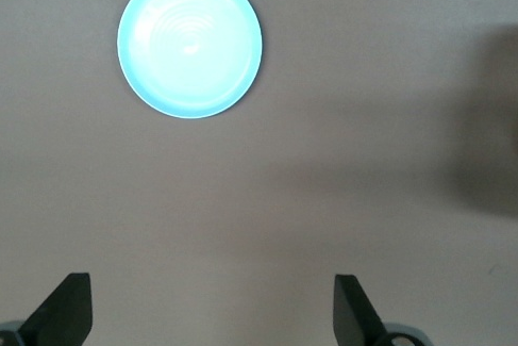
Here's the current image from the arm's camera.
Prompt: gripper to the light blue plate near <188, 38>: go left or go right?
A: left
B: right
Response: A

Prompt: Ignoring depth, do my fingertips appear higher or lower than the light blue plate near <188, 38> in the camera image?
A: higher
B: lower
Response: B

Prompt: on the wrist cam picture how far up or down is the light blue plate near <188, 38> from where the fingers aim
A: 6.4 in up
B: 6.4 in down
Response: A

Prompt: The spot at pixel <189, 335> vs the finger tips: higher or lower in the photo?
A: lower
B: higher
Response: A

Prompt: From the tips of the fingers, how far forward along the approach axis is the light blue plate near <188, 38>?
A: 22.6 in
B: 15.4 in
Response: B

